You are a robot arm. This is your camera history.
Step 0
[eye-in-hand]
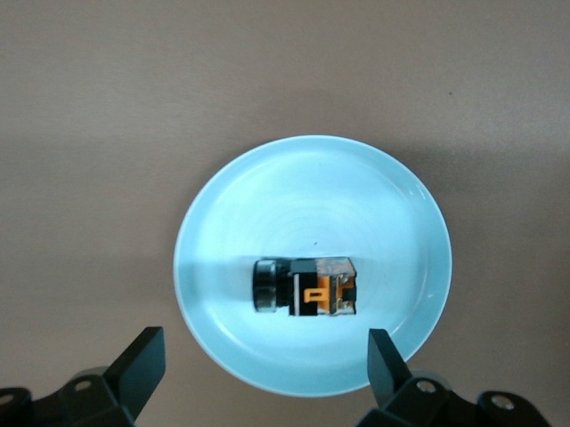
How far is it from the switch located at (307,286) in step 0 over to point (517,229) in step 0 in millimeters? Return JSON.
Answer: {"result_mm": 160}
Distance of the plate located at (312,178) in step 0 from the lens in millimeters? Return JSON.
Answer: {"result_mm": 230}
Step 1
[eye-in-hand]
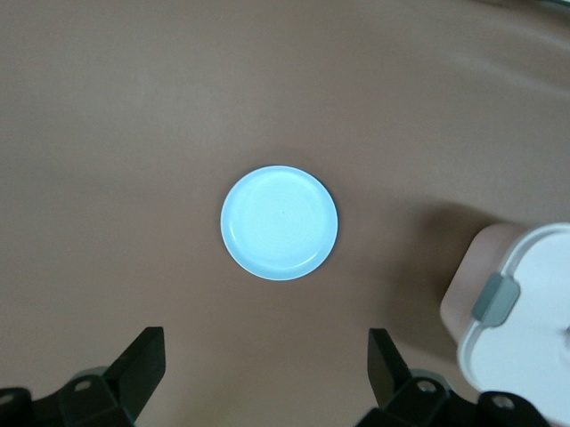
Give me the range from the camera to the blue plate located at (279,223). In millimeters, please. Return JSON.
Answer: {"result_mm": 564}
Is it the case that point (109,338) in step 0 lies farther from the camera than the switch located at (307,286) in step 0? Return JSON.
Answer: {"result": true}
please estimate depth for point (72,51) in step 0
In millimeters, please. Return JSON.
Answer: {"result_mm": 219}
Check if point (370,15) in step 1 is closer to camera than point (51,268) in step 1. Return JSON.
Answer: {"result": true}
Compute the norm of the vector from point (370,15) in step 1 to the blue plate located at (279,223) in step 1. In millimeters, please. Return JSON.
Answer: {"result_mm": 344}
